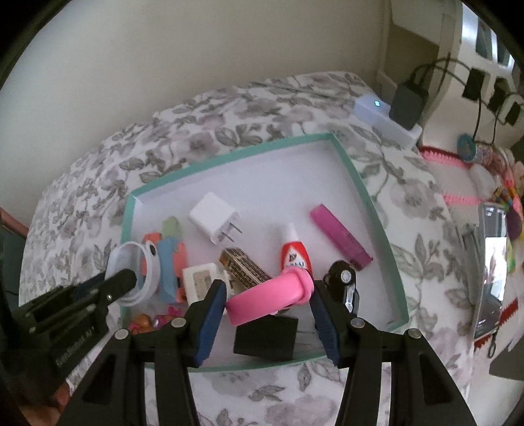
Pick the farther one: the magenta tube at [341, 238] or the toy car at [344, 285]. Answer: The magenta tube is deeper.
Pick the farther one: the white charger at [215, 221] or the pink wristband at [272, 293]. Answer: The white charger is deeper.
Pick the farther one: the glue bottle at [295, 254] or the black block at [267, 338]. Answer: The glue bottle is deeper.
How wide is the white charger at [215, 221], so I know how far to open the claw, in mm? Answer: Around 49 mm, I'd say.
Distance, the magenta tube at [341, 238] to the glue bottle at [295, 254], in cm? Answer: 5.1 cm or so.
